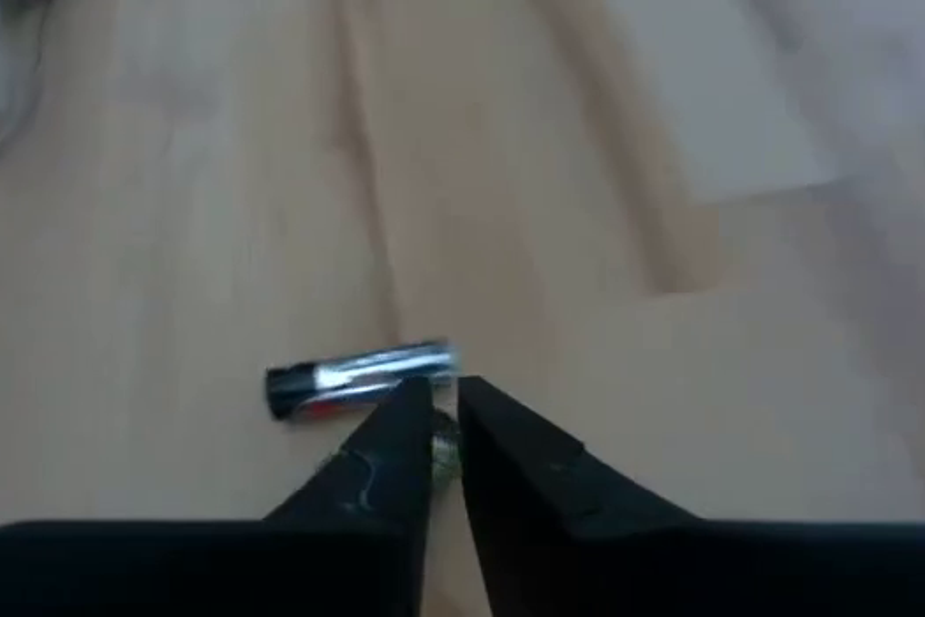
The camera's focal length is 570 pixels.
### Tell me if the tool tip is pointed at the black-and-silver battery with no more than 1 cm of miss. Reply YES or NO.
NO.

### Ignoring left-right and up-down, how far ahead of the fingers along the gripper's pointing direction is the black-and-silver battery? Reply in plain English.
The remaining forward travel before the fingers are even with the black-and-silver battery is 3.0 cm.

